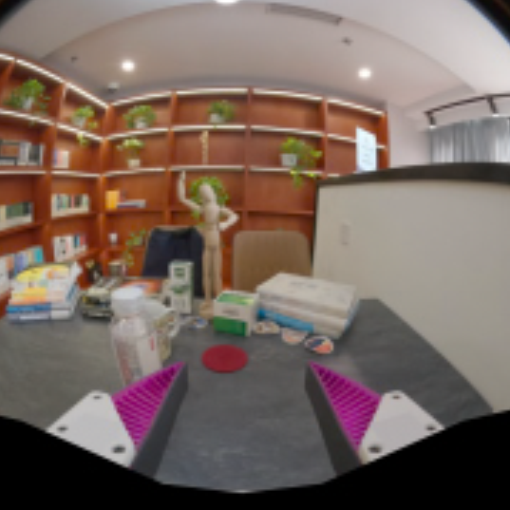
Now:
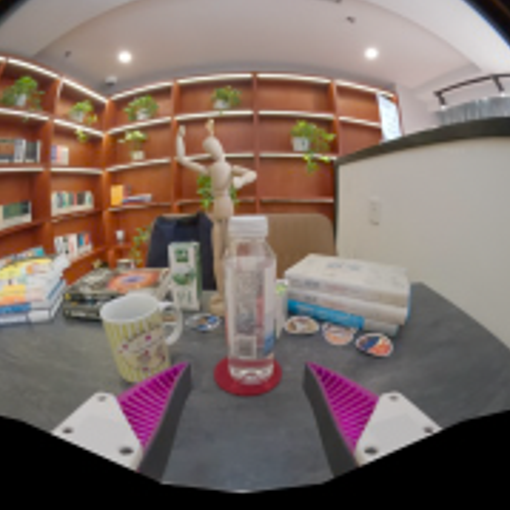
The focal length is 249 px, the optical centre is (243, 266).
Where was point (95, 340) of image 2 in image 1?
[110, 336]
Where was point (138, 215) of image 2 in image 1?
[131, 219]
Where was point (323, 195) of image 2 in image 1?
[306, 208]
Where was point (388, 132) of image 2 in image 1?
[363, 163]
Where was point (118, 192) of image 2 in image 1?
[113, 197]
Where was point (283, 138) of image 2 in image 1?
[272, 153]
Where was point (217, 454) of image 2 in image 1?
[203, 405]
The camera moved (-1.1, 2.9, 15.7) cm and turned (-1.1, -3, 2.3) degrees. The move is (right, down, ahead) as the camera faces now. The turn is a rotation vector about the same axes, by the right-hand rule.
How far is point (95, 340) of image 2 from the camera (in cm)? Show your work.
Match in image 1: (110, 336)
Lens distortion: too large to triangulate
Estimated depth ≈ 36.5 cm
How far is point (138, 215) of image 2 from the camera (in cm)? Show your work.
Match in image 1: (131, 219)
Lens distortion: too large to triangulate
Estimated depth ≈ 263.3 cm
